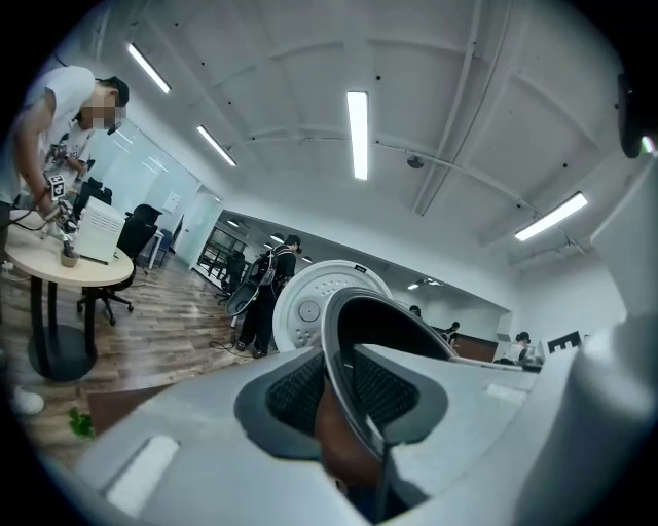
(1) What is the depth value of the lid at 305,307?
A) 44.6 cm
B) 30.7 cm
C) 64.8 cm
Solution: B
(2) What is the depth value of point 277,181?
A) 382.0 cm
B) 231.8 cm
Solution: A
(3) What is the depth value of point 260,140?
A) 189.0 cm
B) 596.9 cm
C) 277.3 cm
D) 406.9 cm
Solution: C
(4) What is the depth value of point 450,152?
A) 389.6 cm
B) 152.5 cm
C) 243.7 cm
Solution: B
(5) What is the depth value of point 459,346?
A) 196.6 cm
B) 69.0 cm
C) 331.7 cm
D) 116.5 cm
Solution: C
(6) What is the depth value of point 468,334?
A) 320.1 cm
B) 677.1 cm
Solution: A
